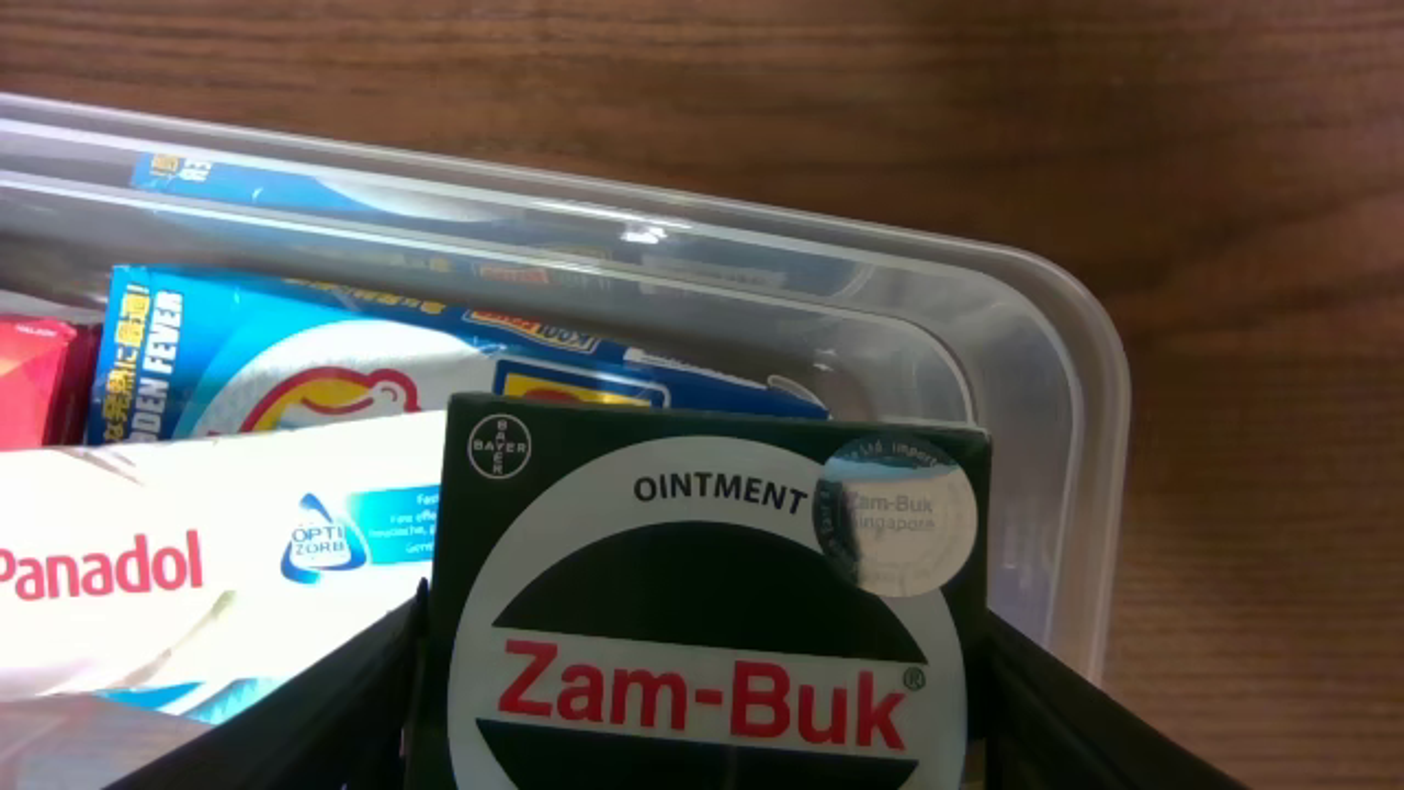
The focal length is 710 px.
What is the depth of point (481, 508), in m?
0.08
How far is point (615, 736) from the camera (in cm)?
7.4
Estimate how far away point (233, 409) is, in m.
0.17
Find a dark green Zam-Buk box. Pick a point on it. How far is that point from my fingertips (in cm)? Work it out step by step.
Where the fingertips would meet: pixel (694, 653), depth ≈ 9.5 cm
Dark green Zam-Buk box: pixel (709, 589), depth ≈ 7.6 cm
Forward = object depth − fingertip depth = 7.6 − 9.5 = -1.9 cm
Right of the fingertips ≈ 0.2 cm
Down from the fingertips ≈ -1.4 cm
Total distance = √(forward² + right² + down²) = √((-1.9)² + 0.2² + (-1.4)²) = 2.4 cm
